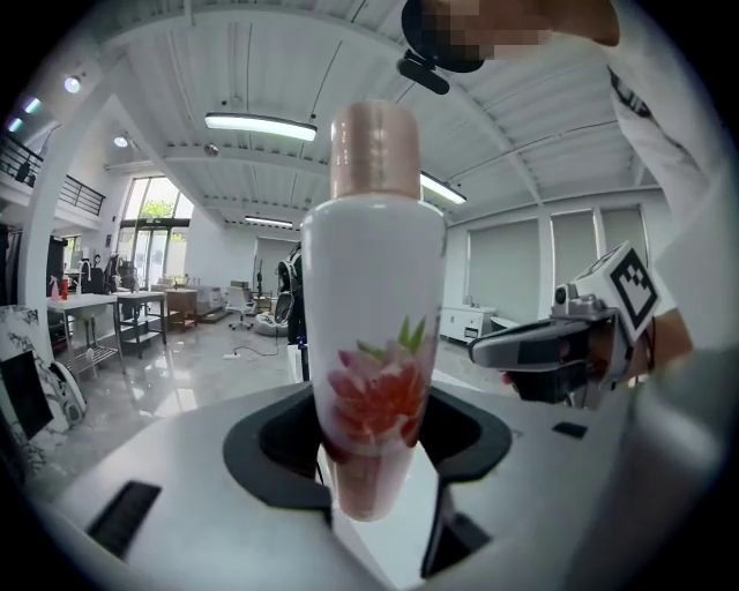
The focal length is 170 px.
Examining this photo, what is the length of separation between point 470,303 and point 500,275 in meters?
0.917

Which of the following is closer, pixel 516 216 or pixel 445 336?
pixel 516 216

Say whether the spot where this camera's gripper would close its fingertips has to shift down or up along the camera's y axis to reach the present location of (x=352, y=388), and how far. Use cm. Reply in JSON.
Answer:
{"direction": "up", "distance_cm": 2.5}

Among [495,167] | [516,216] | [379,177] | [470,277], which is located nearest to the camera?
[379,177]

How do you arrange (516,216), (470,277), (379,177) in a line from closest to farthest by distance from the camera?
(379,177) → (516,216) → (470,277)

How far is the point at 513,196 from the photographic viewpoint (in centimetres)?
252.4

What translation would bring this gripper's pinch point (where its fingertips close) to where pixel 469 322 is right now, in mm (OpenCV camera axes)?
(1984, 483, 3076)

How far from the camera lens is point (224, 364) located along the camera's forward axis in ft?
5.774

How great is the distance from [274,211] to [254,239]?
144.4 centimetres

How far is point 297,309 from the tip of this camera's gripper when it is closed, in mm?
2501

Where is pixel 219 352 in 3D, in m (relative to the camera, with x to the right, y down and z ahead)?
(-2.196, 0.836, 2.031)

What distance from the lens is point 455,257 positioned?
13.442 ft

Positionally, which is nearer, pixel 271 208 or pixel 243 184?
pixel 243 184

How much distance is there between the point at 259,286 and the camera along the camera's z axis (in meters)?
4.904

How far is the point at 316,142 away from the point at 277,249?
399.7 centimetres

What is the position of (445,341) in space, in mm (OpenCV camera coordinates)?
(1801, 1083, 3899)

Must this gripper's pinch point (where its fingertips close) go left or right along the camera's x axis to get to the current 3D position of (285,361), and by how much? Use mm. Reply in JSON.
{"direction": "left", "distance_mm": 1154}

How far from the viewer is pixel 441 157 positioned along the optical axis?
2035 mm

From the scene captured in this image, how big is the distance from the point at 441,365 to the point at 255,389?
257.3 centimetres

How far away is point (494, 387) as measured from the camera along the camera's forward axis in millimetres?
1808

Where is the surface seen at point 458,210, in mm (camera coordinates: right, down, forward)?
(2098, -2006, 3596)

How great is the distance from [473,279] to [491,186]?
6.786 feet

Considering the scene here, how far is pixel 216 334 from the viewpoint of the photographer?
2.716 metres

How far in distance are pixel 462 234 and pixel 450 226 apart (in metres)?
0.444

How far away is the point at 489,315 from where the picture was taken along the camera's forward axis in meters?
3.028

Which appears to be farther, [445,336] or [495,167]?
[445,336]

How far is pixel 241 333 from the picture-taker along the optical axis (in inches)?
120.14
